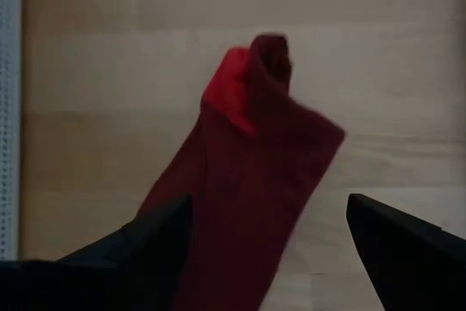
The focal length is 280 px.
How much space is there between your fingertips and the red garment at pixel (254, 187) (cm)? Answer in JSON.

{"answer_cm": 3}

